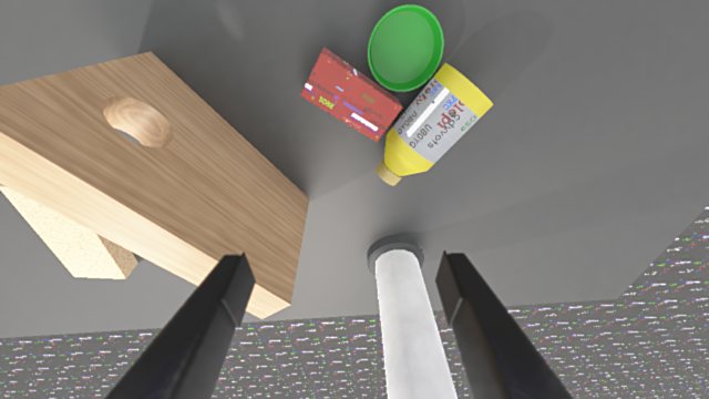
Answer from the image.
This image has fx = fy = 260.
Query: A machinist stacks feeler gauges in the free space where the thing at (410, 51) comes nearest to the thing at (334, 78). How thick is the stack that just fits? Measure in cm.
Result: About 0.4 centimeters
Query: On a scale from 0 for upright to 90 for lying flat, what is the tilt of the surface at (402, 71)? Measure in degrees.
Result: About 90°
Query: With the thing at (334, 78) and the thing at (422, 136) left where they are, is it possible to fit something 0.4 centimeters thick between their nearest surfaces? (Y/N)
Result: Y
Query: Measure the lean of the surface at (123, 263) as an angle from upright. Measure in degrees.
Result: About 1°
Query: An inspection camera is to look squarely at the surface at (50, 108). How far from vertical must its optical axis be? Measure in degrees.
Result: About 90°
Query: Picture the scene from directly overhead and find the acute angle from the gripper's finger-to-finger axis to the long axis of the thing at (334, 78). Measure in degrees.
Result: About 33°
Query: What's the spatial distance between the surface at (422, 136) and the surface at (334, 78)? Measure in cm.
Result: About 9.6 centimeters
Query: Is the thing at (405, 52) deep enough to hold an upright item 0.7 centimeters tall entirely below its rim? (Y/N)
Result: Y
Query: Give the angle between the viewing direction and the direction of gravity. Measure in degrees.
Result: About 37°
